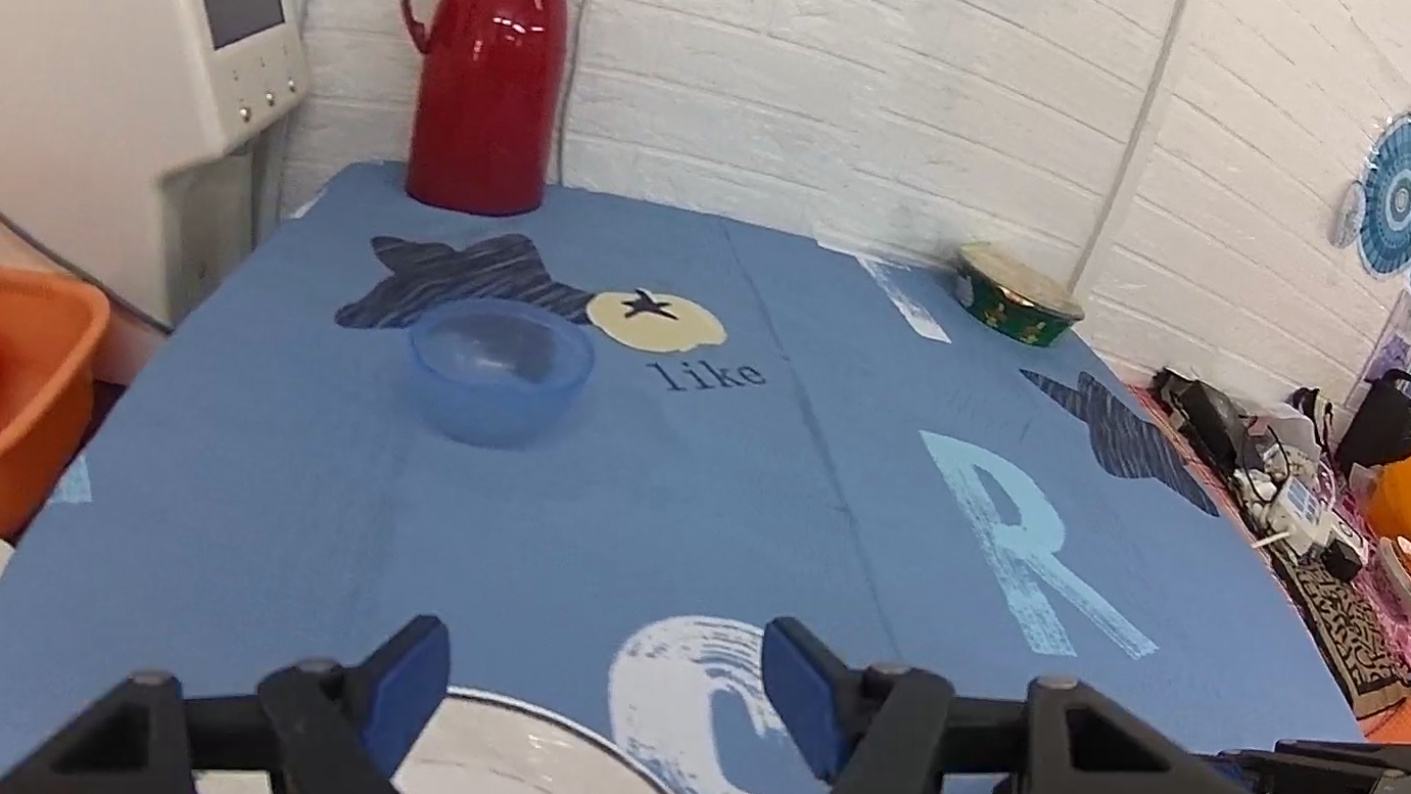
Q: Size comparison in the real world: which is bigger, the blue plastic bowl @ <524, 364> or the red jug?
A: the red jug
Q: Work out the camera-relative left/right, up/down and forward/back move that takes the red jug @ <496, 41> to the spot where the blue plastic bowl @ <524, 364> is.
A: right by 5.3 cm, down by 30.4 cm and back by 13.9 cm
Q: Quick one: is the red jug closer to the lens than the large white plate @ <496, 765>, or farther?
A: farther
Q: Regarding the picture, is the large white plate @ <496, 765> down or up from the blue plastic bowl @ <524, 364>?
A: down
